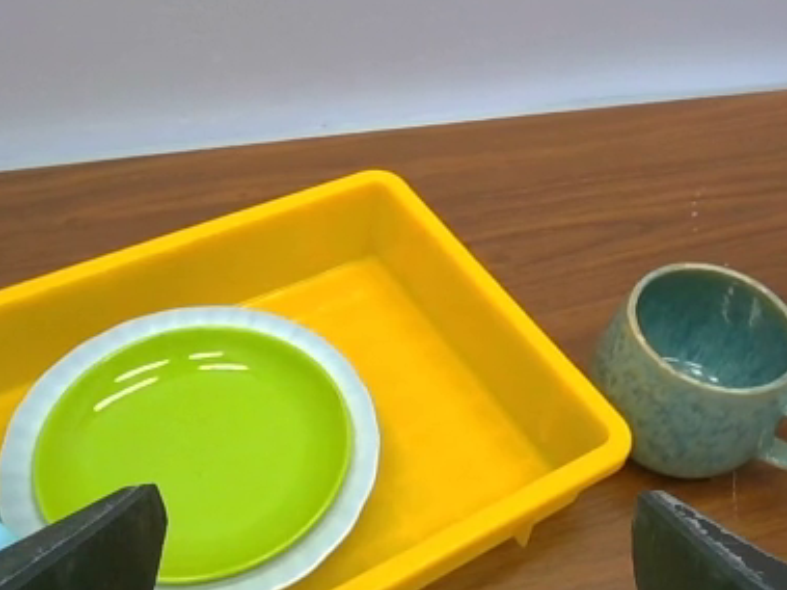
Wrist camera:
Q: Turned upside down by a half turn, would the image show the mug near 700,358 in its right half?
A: no
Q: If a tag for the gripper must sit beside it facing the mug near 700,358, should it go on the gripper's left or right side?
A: right
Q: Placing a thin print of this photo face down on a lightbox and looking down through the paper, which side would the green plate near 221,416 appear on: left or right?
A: right
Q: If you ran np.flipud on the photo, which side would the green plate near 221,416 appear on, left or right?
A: left
